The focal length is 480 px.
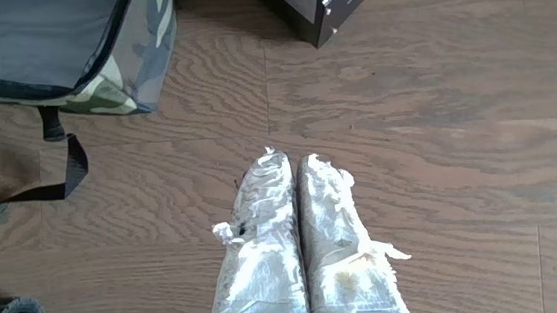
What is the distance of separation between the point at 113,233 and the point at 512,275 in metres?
0.488

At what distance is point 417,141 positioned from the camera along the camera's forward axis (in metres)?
0.599

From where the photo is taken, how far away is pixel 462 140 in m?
0.597

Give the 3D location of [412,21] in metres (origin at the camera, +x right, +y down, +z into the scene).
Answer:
(0.163, -0.164, 0.620)

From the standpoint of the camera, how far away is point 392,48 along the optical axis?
61.6cm

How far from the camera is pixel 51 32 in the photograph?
2.041 feet

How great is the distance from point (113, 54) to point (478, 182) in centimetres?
43.6

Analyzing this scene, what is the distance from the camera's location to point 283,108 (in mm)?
610

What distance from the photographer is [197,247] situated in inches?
23.21

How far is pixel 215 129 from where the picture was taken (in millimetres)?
608

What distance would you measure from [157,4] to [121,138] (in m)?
0.176

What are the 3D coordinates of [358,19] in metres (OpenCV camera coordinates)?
(0.097, -0.169, 0.623)

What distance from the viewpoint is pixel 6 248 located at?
1.950 ft

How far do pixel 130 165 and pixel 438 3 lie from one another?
0.432 m

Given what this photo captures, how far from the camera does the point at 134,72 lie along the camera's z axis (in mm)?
533

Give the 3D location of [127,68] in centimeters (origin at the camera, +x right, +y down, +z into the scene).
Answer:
(-16.0, -9.2, 51.3)

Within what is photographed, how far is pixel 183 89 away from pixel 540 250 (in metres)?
0.474

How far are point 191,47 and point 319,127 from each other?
0.192 m
